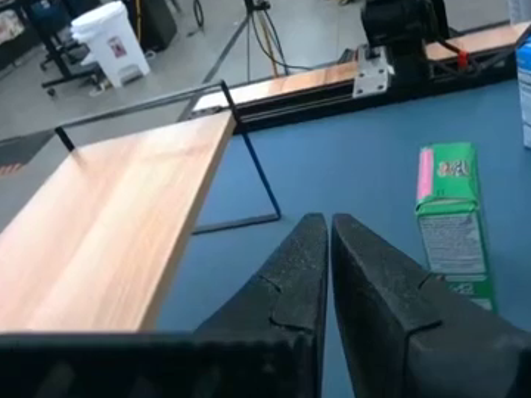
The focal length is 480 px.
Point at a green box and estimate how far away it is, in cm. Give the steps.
Position in the image: (449, 213)
Edges: (421, 232), (484, 224)
Size in the image = √((484 - 421)² + (232 - 224)²) = 64 px
Actual size ≈ 4.0 cm
Depth = focal length × actual size / size in the image = 480 × 4.0 / 64 = 30.0 cm
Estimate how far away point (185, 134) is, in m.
0.467
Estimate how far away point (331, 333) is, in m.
0.397
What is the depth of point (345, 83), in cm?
74.8
